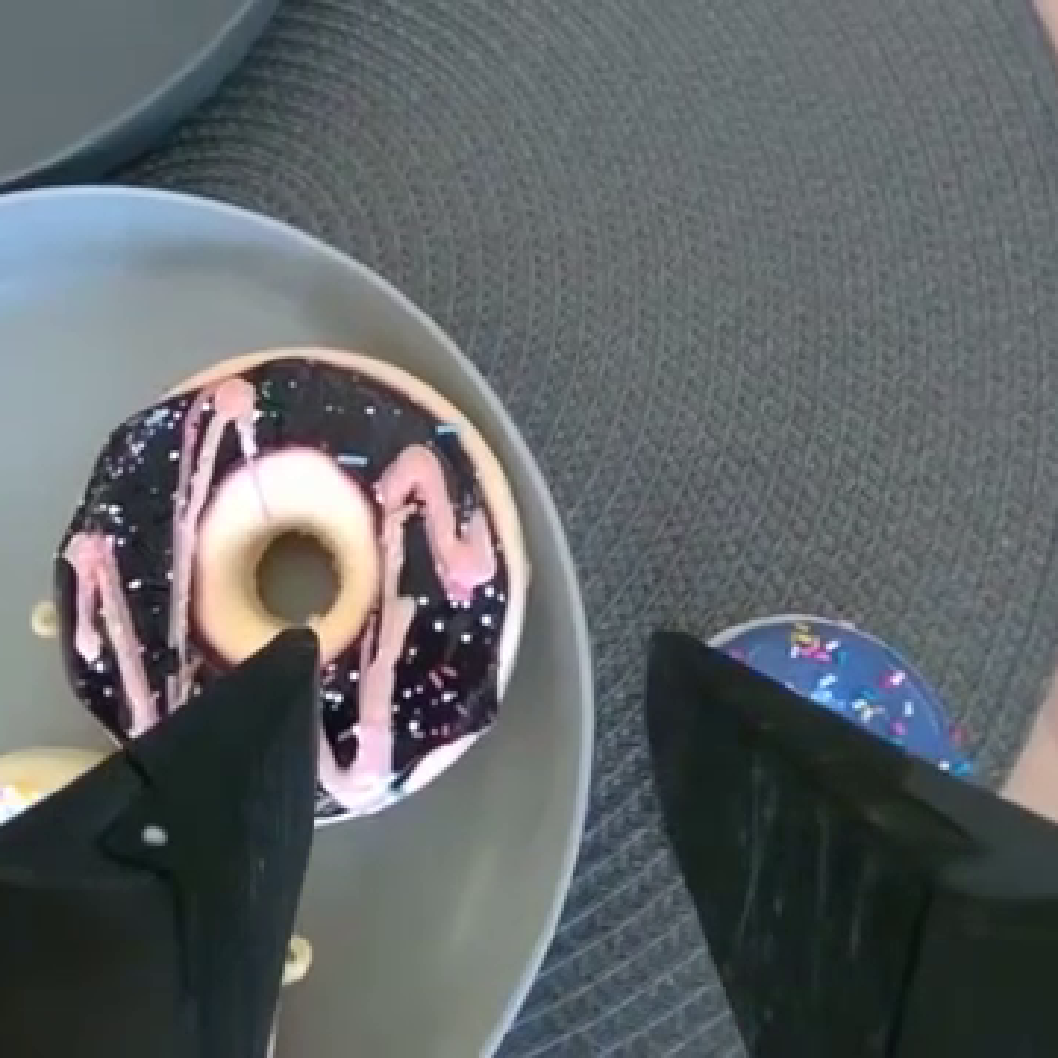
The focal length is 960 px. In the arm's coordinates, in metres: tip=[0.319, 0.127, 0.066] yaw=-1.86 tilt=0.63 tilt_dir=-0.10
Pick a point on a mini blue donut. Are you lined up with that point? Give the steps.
Mini blue donut: at (830, 662)
Spot straight below the gripper: (514, 722)
Gap right in the image ≈ 0.053 m
Gap up in the image ≈ 0.009 m
Image right, in the arm's axes = (cos(yaw), sin(yaw)) = (cos(-1.86), sin(-1.86)) = (-0.285, -0.958)
Image up, in the arm's axes = (-sin(yaw), cos(yaw)) = (0.958, -0.285)
Move = gap right * image right + gap up * image up = 0.053 * (-0.285, -0.958) + 0.009 * (0.958, -0.285) = (-0.006, -0.053) m
Goal = tip + move = (0.319, 0.127) + (-0.006, -0.053) = (0.313, 0.074) m
Length of the move = sqrt((-0.006)^2 + (-0.053)^2) = 0.053 m
Lined up (within 0.02 m)? 0.053 >= 0.02, so no
